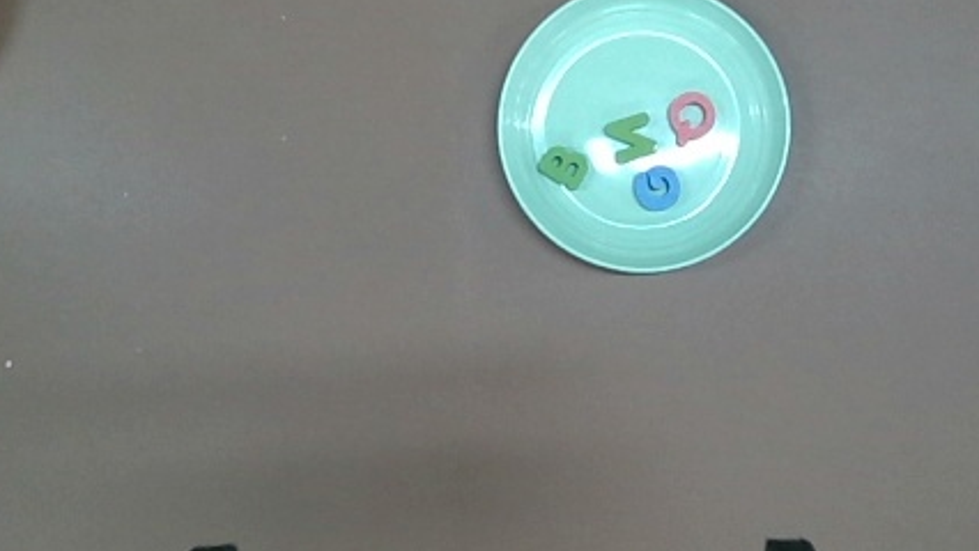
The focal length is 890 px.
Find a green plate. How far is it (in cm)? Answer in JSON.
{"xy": [644, 113], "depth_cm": 62.2}
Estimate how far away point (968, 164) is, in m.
0.618
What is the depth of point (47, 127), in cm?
64.5
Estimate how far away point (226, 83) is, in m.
0.640
